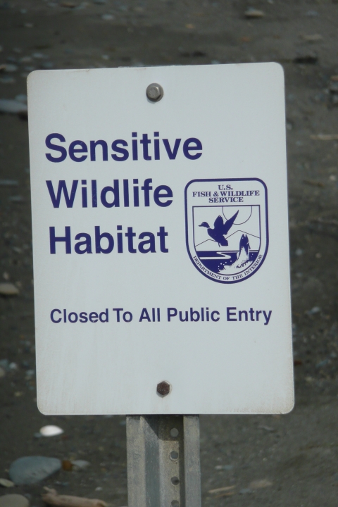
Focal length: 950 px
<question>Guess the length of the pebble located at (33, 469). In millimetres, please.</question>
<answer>Roughly 97mm.</answer>
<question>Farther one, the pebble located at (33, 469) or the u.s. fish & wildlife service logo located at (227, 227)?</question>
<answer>It would be the pebble.</answer>
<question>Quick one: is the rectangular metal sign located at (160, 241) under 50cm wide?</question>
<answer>yes</answer>
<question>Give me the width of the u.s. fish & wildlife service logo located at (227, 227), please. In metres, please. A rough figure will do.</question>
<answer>Maybe 0.08m.</answer>
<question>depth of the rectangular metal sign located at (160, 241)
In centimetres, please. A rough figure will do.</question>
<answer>98cm, roughly.</answer>
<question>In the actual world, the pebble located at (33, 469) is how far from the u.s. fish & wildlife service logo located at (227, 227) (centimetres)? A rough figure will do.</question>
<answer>Straight line: 94cm.</answer>
